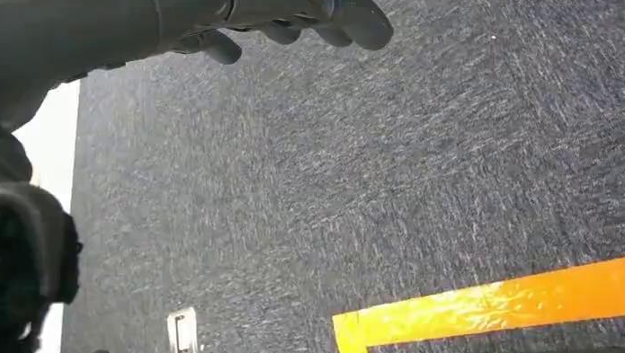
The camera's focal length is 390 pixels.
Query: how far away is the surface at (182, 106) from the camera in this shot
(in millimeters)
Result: ~1141 mm.
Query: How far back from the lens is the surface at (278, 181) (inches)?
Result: ~33 in.
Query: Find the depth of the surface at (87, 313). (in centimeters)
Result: ~132 cm.
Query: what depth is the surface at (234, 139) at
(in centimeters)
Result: ~96 cm.
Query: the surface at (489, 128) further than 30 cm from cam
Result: Yes.
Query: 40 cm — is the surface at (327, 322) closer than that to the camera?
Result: No.
